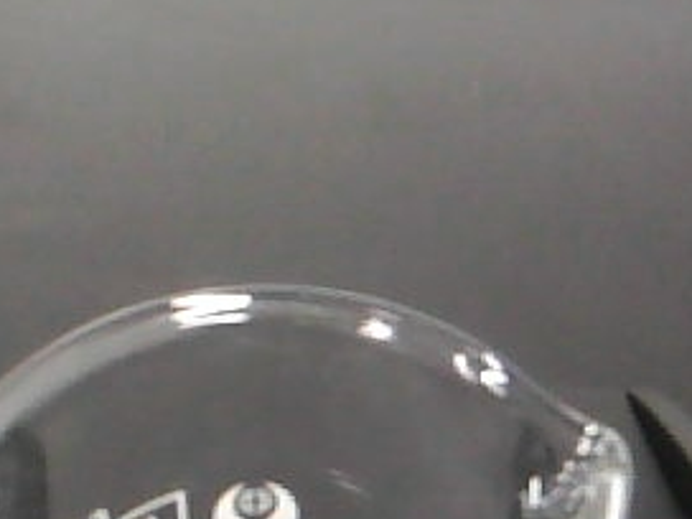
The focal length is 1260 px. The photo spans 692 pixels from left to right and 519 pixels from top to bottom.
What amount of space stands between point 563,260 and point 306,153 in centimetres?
6.3

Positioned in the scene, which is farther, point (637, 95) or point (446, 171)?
point (637, 95)

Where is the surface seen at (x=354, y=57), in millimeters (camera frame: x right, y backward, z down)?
(2, -313, -51)

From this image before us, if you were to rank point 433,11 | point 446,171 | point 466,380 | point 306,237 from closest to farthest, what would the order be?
1. point 466,380
2. point 306,237
3. point 446,171
4. point 433,11

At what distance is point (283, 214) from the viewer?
0.849 feet

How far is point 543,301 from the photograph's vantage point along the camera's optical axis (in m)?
0.24

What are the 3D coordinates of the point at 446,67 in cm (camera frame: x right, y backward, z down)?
(2.5, -31.0, -4.8)

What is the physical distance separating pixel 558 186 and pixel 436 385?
0.16 metres

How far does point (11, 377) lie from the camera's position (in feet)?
0.35

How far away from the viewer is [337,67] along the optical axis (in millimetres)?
309

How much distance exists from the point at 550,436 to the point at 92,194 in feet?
0.57

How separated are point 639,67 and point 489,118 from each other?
0.05 metres

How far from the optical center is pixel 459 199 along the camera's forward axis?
264mm

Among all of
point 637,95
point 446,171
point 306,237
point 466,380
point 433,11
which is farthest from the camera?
point 433,11

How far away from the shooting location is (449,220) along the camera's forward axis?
25.8cm

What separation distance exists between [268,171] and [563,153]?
2.56 inches

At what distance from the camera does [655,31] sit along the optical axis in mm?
326

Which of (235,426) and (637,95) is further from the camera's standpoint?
(637,95)

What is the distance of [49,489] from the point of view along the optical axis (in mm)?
109

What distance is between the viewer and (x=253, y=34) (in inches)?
12.67

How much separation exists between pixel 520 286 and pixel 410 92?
7.6 cm

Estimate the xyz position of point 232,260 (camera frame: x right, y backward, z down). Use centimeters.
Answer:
(-2.2, -24.5, 0.0)

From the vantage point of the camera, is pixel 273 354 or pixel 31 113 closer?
pixel 273 354
